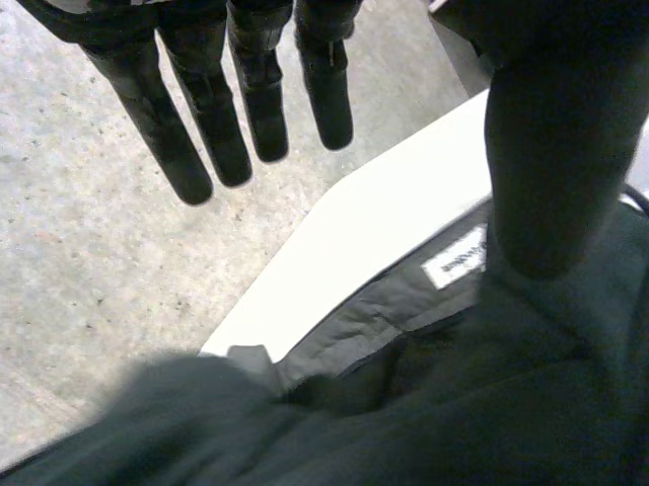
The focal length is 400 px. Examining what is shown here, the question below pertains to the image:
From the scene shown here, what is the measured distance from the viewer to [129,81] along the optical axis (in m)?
0.10

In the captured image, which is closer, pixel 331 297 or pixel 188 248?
pixel 331 297

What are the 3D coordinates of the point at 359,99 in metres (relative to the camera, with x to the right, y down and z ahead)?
(0.088, -0.381, 1.029)

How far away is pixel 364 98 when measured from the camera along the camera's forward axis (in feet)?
3.42

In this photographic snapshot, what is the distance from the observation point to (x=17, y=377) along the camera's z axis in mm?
511

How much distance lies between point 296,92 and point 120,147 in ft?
1.46

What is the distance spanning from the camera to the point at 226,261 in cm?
72.9

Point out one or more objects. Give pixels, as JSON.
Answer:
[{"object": "waistband", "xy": [370, 315]}]

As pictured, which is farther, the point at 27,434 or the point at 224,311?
the point at 224,311

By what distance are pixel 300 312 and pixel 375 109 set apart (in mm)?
762

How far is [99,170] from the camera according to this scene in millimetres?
639

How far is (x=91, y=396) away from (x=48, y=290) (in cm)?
16.2

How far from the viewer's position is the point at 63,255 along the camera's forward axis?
57.8 centimetres

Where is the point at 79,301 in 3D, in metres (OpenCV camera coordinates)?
(-0.357, 0.080, 0.574)

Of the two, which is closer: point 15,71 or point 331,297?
point 331,297

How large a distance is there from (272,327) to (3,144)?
477 mm

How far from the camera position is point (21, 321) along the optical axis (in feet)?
1.74

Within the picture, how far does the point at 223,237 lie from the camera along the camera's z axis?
0.74m
